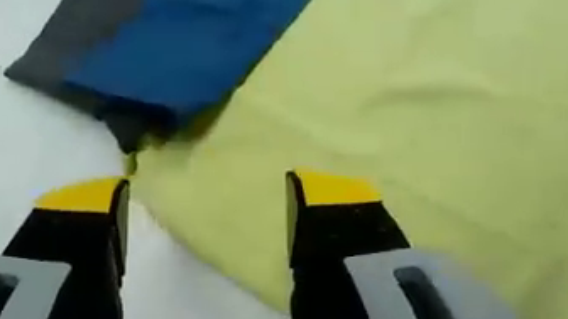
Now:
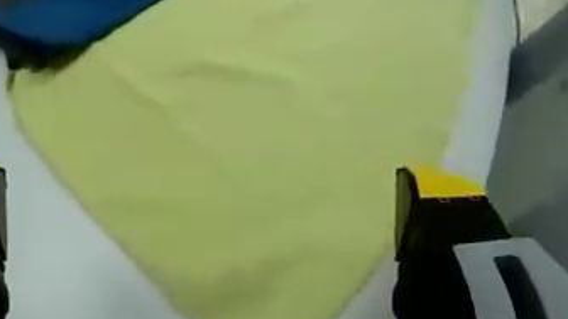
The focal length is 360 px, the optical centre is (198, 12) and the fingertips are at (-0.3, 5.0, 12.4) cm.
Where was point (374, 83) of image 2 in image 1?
[553, 74]
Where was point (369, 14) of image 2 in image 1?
out of view
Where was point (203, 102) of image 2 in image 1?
[411, 142]
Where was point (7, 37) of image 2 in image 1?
[105, 104]
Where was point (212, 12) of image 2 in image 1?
[368, 21]
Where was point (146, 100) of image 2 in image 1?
[341, 158]
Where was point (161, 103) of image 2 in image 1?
[363, 158]
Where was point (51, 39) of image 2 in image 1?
[175, 98]
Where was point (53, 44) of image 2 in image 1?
[182, 105]
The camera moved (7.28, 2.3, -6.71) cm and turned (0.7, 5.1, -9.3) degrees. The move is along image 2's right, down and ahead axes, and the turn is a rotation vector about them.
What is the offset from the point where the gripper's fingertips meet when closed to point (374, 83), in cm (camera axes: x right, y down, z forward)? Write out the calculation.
In image 1: (553, 74)
Lens distortion: too large to triangulate
Estimated depth ≈ 21.7 cm
Right of the camera ≈ 11.8 cm
Down from the camera ≈ 4.7 cm
From the fingertips = (right, down, depth) - fingertips = (11.8, 4.7, 21.7) - (-0.3, 5.0, 12.4) = (12.1, -0.3, 9.3) cm
Between the fingers? no
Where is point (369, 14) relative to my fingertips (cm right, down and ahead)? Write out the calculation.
In image 1: out of view, so can't triangulate
Estimated depth ≈ 27.0 cm
Right of the camera ≈ 13.9 cm
Down from the camera ≈ 0.1 cm
From the fingertips = (right, down, depth) - fingertips = (13.9, 0.1, 27.0) - (-0.3, 5.0, 12.4) = (14.2, -4.9, 14.6) cm
Between the fingers? no
